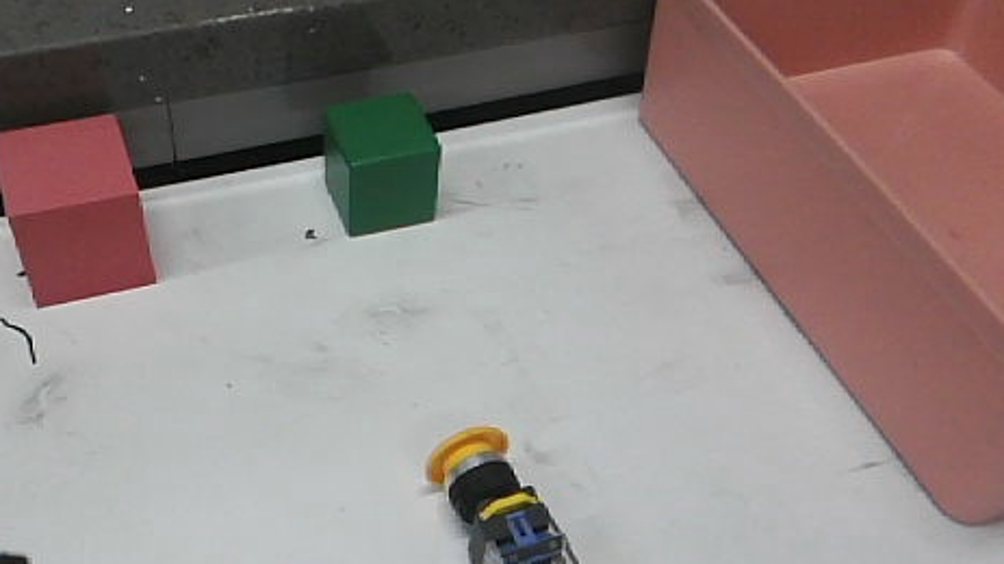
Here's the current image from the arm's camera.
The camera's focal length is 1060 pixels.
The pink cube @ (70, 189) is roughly 56 mm across.
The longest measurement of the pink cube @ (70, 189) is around 82 mm.
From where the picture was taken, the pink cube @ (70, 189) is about 479 mm away.
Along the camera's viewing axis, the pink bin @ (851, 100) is 623 mm out.
